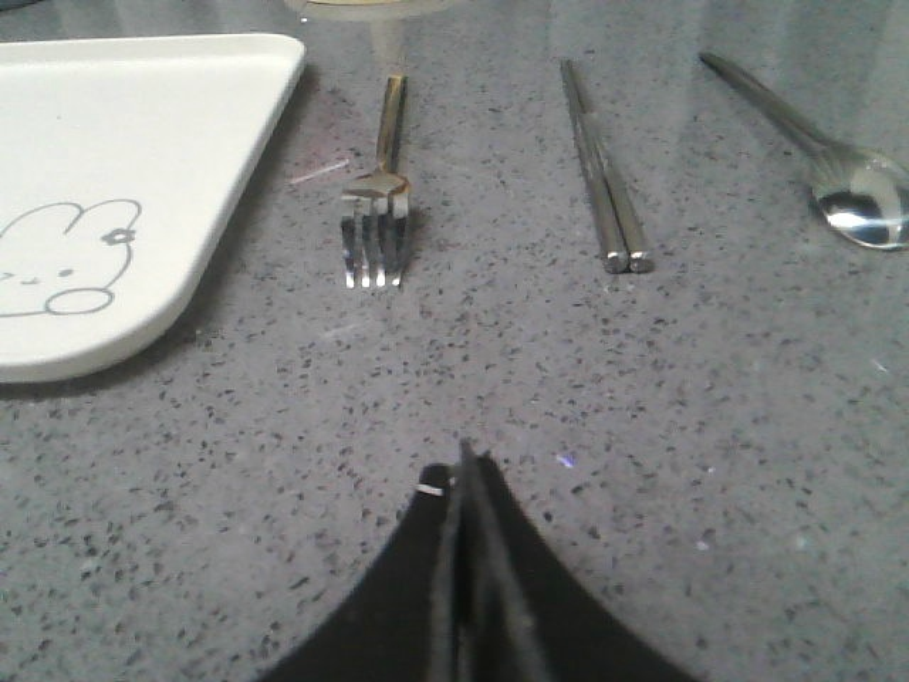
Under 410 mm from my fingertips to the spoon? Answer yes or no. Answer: Yes
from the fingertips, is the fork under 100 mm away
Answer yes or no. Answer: No
